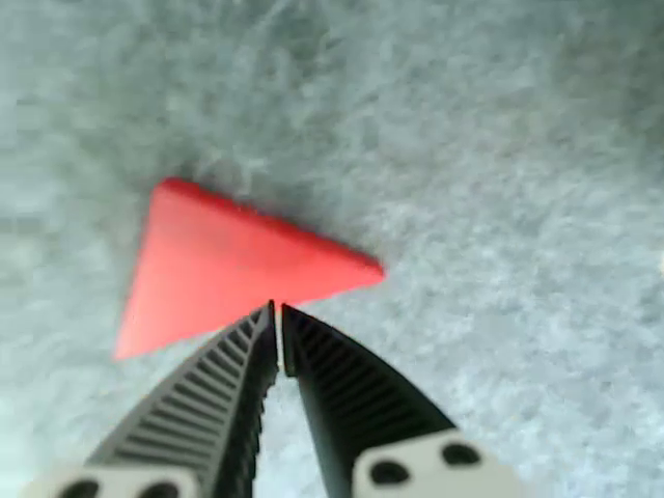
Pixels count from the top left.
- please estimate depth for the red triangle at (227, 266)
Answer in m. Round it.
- 0.14 meters
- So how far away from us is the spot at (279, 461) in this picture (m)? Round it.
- 0.18 meters
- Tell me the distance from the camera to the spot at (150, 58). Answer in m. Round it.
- 0.12 meters
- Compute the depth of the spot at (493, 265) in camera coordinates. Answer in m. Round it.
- 0.14 meters
